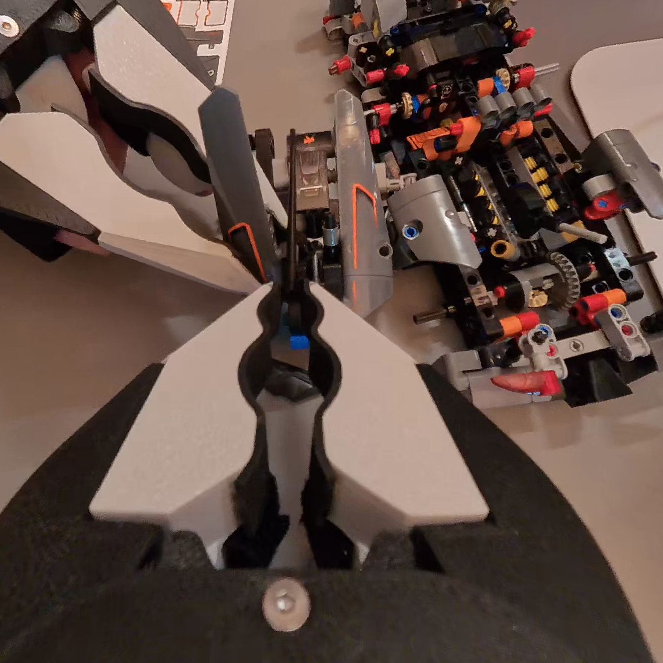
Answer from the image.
Q: Check the photo: how much farther is the spot at (415, 217) than the dark grey orange-lined panel at (234, 165)?
A. 2.0 inches B. 4.4 inches
A: A
Q: Given the chassis at (503, 176) and the spot at (34, 171), return the one closer to the camera.
A. the chassis at (503, 176) B. the spot at (34, 171)
A: B
Q: what is distance of the spot at (597, 469) to the camera
A. 7.7 inches B. 3.8 inches
A: A
Q: i need the depth for the black strip at (293, 207)
A. 3.6 inches B. 6.9 inches
A: B
Q: Give me the depth of the spot at (559, 248).
A. 7.7 inches B. 12.0 inches
A: A
Q: Estimate depth: the spot at (385, 251).
A. 7.2 inches B. 13.0 inches
A: A
